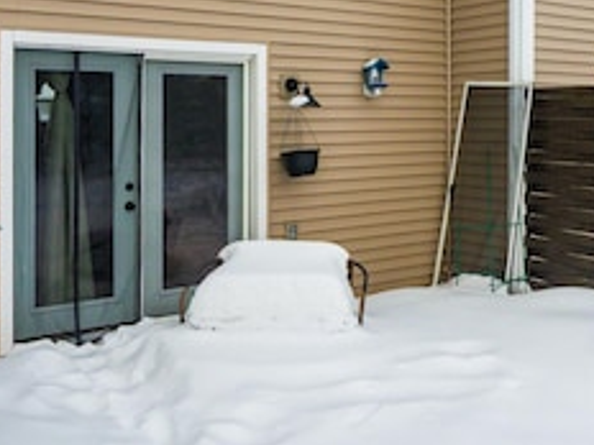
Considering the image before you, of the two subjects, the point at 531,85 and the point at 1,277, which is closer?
the point at 1,277

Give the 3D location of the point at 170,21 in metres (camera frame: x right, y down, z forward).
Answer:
(-0.84, -1.34, 5.97)

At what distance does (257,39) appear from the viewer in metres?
6.34

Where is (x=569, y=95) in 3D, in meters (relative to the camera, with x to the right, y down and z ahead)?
(2.13, -0.99, 6.77)

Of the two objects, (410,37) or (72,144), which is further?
(410,37)

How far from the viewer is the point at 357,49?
6872mm

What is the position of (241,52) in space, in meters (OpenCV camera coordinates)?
(-0.38, -1.20, 6.28)

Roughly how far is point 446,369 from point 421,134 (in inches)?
114

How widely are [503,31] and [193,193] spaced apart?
2.77 meters

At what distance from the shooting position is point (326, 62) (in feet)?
22.0

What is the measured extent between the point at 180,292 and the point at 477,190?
2586 millimetres

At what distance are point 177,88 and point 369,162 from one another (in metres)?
1.68

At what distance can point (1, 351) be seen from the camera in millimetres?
5582

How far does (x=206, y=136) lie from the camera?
6.35m

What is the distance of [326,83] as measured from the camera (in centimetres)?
671

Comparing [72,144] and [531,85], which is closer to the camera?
[72,144]

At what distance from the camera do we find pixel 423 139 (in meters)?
7.31

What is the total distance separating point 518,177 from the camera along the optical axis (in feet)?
23.3

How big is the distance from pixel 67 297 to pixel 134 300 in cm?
46

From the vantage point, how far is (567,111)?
22.2 feet

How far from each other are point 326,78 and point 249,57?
0.66 meters
